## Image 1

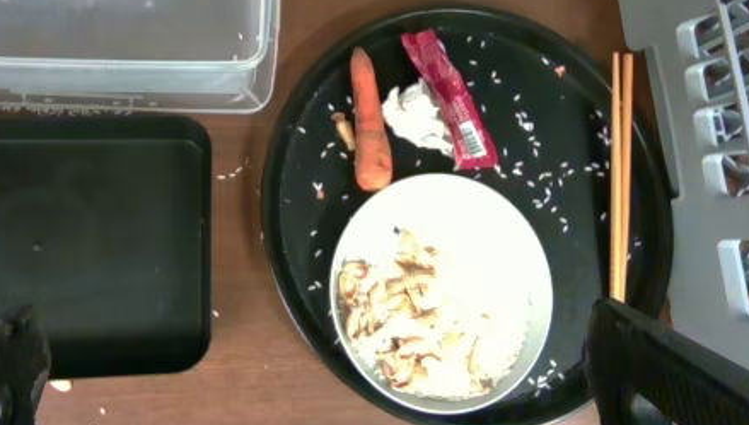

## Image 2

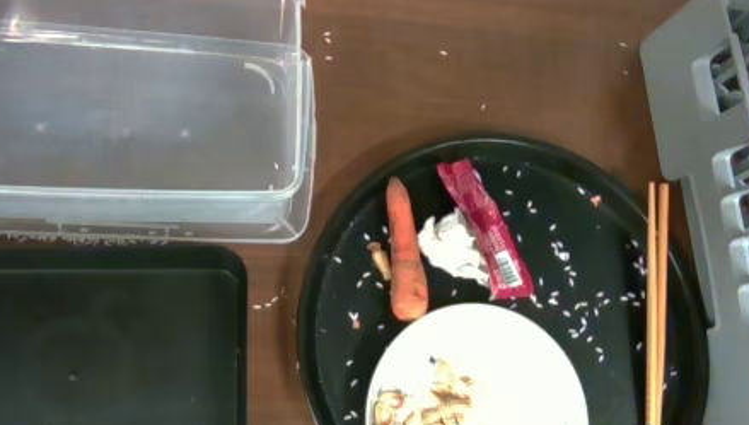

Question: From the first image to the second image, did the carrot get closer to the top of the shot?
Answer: no

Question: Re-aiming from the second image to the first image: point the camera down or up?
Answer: down

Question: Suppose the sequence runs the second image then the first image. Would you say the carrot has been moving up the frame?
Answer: yes

